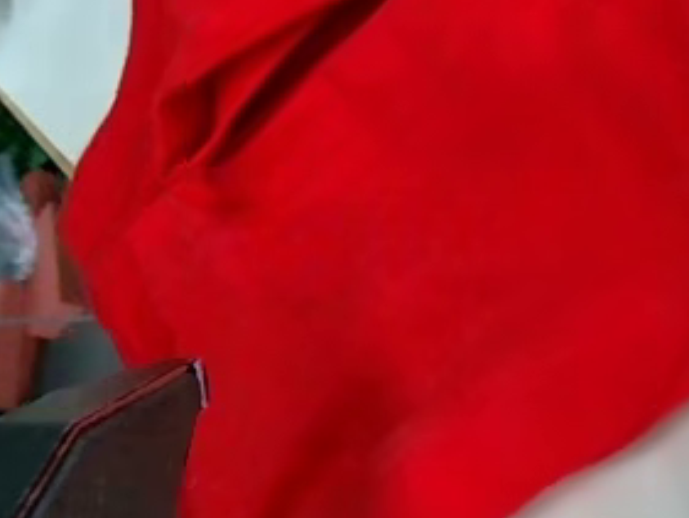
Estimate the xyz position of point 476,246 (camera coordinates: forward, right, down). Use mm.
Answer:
(126, 18, -2)

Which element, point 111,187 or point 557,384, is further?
point 111,187

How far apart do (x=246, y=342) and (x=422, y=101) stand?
0.043 m

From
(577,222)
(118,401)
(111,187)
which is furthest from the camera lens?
(111,187)

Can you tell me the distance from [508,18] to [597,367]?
0.048m

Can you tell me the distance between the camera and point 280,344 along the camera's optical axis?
140 mm

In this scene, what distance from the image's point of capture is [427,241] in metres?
0.131

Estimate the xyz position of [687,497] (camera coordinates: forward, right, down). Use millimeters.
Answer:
(104, 39, 27)

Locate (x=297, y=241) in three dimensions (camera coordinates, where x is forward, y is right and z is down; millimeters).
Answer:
(145, -6, -2)

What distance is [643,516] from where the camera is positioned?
0.108 metres

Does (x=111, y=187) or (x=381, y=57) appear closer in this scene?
(x=381, y=57)

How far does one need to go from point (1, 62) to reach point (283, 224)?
171mm

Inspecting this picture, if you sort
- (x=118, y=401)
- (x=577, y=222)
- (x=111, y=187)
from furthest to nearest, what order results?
(x=111, y=187) > (x=577, y=222) > (x=118, y=401)

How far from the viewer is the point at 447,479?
11.5cm

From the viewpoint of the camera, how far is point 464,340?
12.1 cm

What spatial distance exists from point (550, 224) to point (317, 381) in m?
0.040

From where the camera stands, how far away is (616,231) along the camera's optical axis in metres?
0.111

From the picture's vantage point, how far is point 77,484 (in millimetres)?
73

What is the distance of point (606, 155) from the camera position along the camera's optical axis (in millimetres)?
116

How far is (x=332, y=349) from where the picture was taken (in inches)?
5.33

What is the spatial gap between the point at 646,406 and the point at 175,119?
0.098 metres

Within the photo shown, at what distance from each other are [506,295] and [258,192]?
0.160 feet
